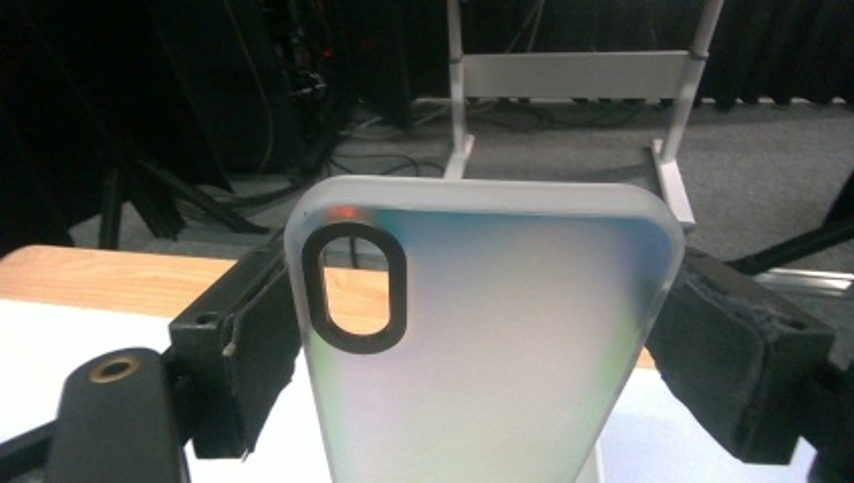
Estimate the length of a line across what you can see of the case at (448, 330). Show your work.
Physical span ≈ 6.4 cm
Edge pixels: (303, 330), (647, 330)
Span in the image = 647 − 303 = 344 px
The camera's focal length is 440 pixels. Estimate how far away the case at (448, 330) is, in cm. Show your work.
Distance from the camera = focal length × physical span / span in the image = 440 × 6.4 / 344 = 8.2 cm
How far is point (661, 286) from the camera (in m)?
0.075
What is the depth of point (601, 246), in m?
0.071
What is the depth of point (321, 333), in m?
0.081
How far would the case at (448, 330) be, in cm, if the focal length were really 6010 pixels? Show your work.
Distance from the camera = focal length × physical span / span in the image = 6010 × 6.4 / 344 = 111.8 cm
